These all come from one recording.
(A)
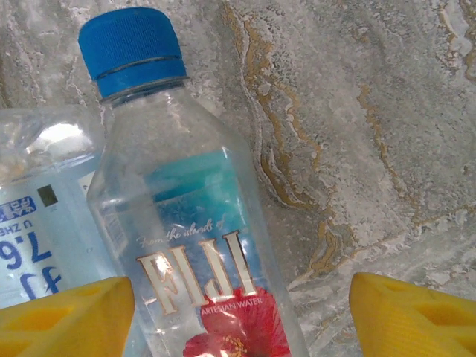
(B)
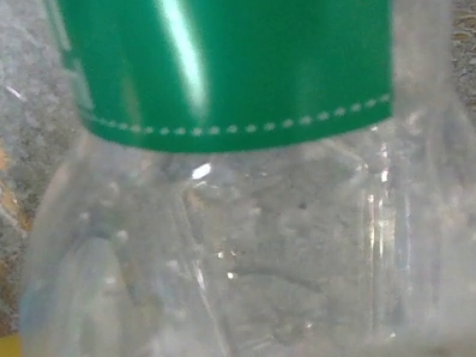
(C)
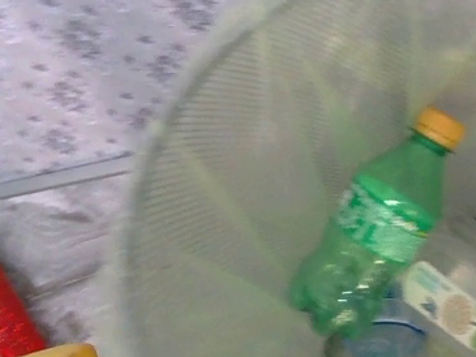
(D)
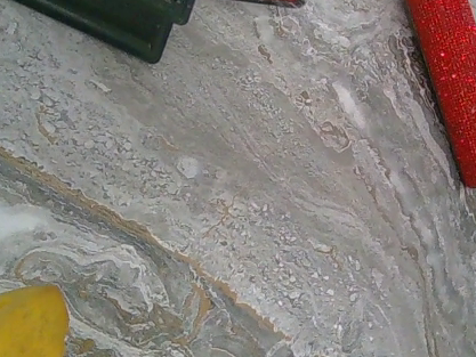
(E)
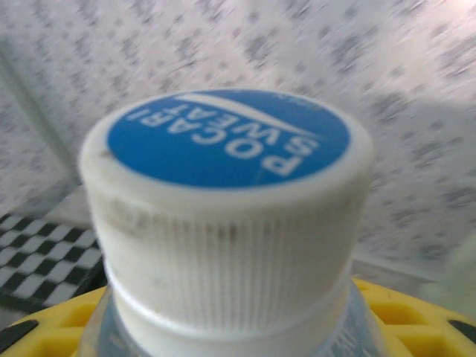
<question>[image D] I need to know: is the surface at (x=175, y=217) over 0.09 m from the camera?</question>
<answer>yes</answer>
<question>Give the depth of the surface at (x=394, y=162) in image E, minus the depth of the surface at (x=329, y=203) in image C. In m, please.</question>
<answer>0.089 m</answer>
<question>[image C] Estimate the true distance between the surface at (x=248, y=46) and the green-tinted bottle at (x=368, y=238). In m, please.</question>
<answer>about 0.142 m</answer>
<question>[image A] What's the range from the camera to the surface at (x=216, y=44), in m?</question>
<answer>about 0.122 m</answer>
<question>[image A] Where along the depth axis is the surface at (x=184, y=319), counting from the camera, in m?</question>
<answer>about 0.095 m</answer>
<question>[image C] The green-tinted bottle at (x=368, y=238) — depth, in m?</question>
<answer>about 0.312 m</answer>
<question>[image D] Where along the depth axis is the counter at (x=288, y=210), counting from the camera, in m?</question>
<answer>about 0.235 m</answer>
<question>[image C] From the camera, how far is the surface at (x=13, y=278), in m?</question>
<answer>about 0.599 m</answer>
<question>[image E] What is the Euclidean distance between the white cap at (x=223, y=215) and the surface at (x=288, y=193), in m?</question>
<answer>about 0.011 m</answer>
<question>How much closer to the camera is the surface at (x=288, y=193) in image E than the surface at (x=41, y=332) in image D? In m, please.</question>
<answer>0.047 m</answer>
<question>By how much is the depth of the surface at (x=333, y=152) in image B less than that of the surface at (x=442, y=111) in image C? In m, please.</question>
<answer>0.224 m</answer>
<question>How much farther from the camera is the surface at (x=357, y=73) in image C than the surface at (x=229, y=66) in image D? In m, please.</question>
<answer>0.050 m</answer>
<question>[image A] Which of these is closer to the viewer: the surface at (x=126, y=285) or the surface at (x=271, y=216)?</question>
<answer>the surface at (x=126, y=285)</answer>
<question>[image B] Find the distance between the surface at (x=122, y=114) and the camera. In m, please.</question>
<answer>about 0.080 m</answer>
